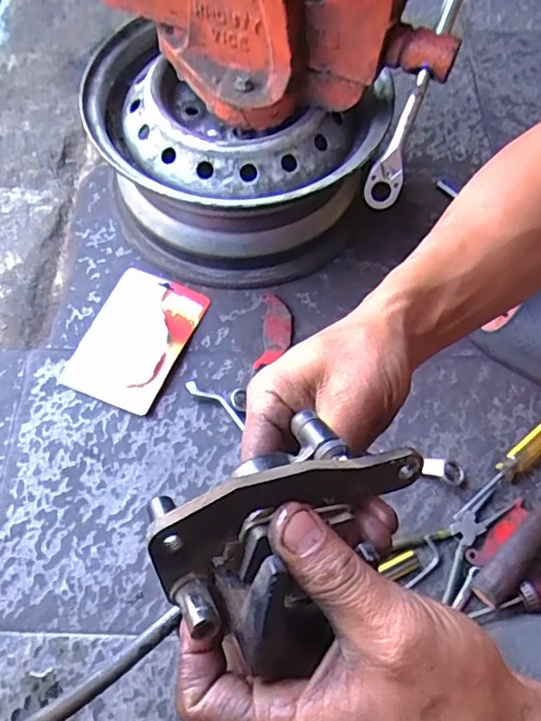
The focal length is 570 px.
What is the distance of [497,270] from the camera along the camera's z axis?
0.36 m

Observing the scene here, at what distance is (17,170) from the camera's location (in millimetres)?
792

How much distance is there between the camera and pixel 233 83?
1.991ft

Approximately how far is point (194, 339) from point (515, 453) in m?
0.37

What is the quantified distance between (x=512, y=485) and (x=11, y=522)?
1.699 ft

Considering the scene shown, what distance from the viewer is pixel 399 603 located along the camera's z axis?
0.682ft

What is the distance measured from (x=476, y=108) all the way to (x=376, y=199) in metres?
0.36

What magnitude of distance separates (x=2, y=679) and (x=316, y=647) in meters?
0.43

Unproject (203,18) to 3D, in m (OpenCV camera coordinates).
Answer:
(-0.070, -0.355, 0.593)

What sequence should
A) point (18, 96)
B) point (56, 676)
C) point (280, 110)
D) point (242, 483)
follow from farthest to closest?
point (18, 96) > point (280, 110) > point (56, 676) > point (242, 483)

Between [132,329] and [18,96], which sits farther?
[18,96]

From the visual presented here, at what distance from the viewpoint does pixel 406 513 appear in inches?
23.50

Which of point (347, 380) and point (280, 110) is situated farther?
point (280, 110)

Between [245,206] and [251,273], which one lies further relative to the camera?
[251,273]

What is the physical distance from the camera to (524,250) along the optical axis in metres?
0.37

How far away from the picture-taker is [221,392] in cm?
64.0

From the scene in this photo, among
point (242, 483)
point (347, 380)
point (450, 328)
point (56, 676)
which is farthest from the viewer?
point (56, 676)

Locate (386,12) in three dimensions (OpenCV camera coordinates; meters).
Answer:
(0.106, -0.320, 0.532)

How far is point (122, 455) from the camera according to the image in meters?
0.61

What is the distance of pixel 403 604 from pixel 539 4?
1.11 metres

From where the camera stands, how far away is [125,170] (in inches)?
23.85

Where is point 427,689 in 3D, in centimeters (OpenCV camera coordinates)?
(5.4, 11.3, 20.1)

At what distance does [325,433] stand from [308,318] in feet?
1.49
